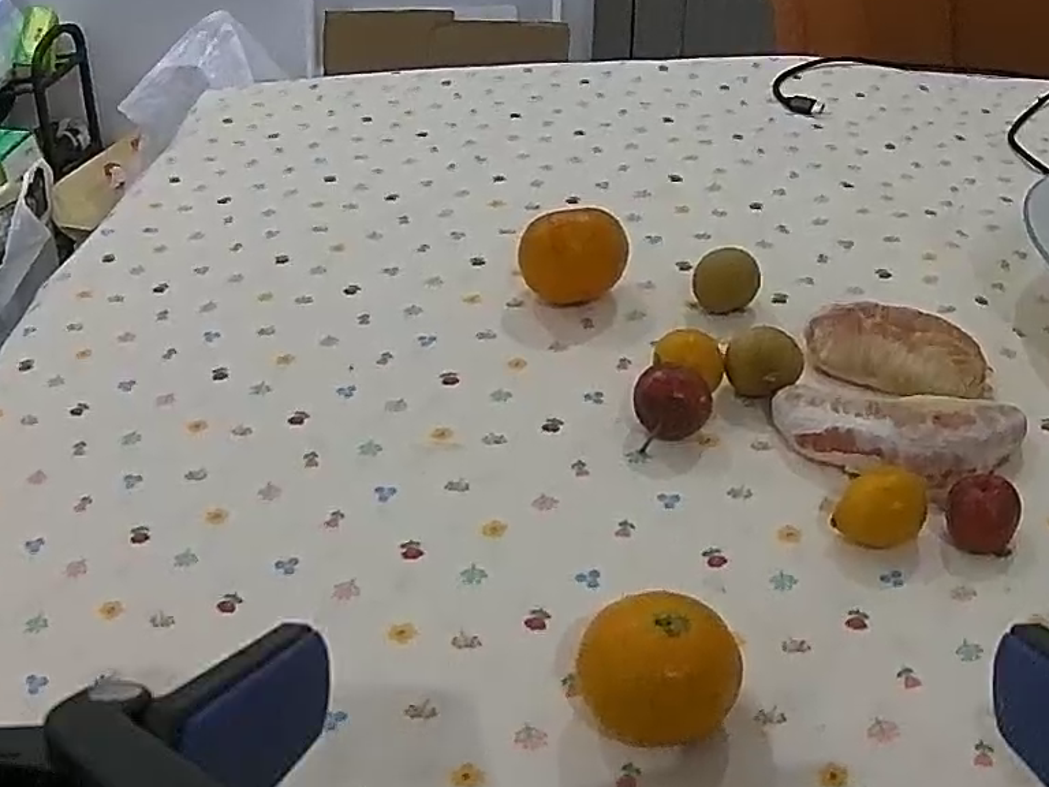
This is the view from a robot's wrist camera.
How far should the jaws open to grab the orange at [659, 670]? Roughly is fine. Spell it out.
forty-one millimetres
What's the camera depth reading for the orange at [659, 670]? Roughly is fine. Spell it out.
two hundred twenty-seven millimetres
